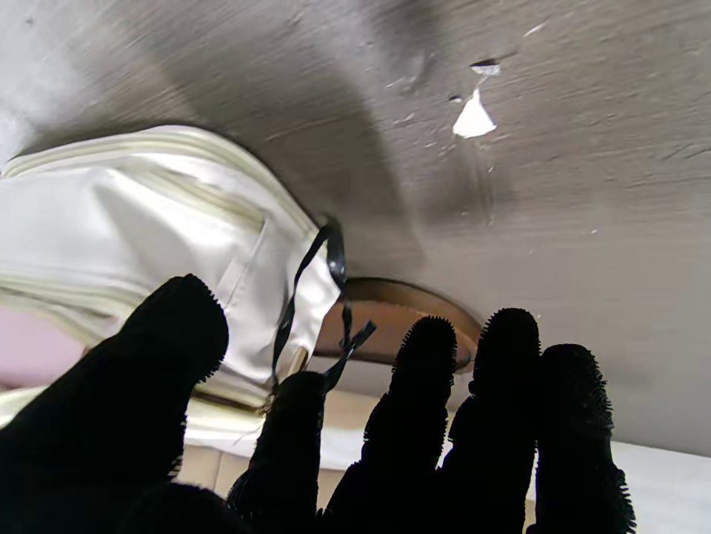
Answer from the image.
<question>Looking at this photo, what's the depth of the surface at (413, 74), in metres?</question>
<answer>0.118 m.</answer>
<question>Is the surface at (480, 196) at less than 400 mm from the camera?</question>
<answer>Yep.</answer>
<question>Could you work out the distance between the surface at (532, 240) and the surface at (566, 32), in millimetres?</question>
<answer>85 mm.</answer>
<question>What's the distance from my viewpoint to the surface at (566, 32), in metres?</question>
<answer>0.096 m.</answer>
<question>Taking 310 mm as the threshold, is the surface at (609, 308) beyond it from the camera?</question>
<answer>Nope.</answer>
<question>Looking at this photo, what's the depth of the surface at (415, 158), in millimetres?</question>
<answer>146 mm.</answer>
